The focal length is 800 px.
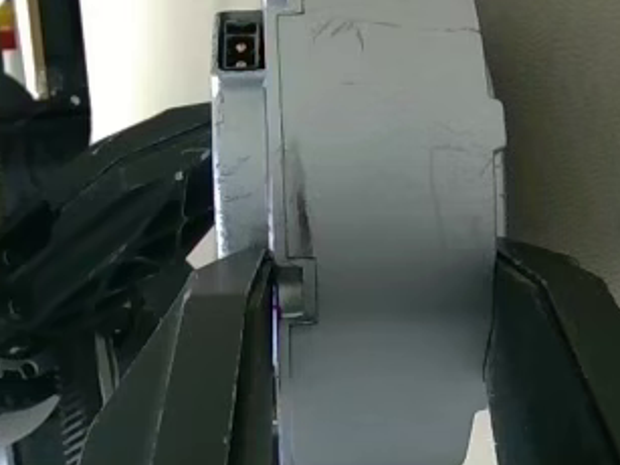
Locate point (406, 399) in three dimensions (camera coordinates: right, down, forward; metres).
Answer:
(0.012, 0.020, 0.098)

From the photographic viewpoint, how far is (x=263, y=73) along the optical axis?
0.097 m

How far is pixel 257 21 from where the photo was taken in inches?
4.11

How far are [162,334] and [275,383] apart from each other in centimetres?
2.2

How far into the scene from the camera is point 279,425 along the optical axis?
99mm

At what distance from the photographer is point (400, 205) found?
89mm

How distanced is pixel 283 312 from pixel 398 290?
0.013 metres

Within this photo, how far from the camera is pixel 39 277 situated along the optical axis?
170 mm

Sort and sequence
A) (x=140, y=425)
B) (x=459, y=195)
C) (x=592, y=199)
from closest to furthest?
(x=140, y=425) < (x=459, y=195) < (x=592, y=199)

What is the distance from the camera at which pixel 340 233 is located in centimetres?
8.9

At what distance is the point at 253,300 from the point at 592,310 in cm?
3.3

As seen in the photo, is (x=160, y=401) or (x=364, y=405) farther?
(x=364, y=405)

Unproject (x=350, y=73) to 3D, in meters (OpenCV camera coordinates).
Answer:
(0.004, -0.018, 0.091)

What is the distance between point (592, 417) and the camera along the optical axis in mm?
68

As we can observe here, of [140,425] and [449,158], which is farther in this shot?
[449,158]

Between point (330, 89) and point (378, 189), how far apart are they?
0.041 feet

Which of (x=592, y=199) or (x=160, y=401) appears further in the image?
(x=592, y=199)

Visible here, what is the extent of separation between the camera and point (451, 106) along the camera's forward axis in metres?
0.090

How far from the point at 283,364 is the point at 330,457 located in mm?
17

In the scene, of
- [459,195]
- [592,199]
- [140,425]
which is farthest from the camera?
[592,199]

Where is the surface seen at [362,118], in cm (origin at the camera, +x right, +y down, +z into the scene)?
(0.6, -1.3, 8.9)

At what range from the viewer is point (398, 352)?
9.4cm
